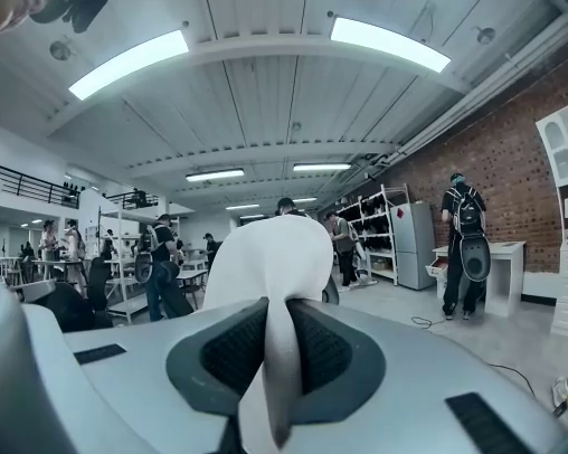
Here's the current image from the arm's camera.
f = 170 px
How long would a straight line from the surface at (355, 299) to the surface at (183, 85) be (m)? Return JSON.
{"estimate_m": 3.91}

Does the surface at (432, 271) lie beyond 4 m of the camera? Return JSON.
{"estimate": false}

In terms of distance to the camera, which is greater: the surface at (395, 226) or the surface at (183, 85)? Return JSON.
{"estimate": "surface at (395, 226)"}

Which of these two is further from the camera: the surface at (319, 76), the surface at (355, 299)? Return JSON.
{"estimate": "surface at (355, 299)"}

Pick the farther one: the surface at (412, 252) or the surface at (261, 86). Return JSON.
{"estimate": "surface at (412, 252)"}

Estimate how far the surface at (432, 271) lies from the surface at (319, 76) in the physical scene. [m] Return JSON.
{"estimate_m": 2.88}

